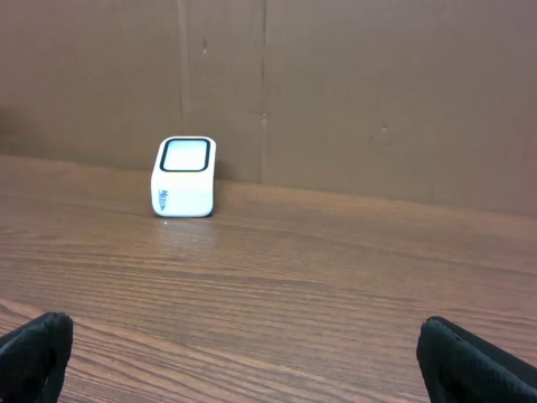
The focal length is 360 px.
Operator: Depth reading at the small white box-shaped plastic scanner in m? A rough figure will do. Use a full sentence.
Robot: The estimated depth of the small white box-shaped plastic scanner from the camera is 0.52 m.
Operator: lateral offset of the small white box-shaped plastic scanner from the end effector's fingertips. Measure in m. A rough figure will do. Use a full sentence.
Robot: The lateral offset of the small white box-shaped plastic scanner from the gripper fingertips is 0.09 m to the left.
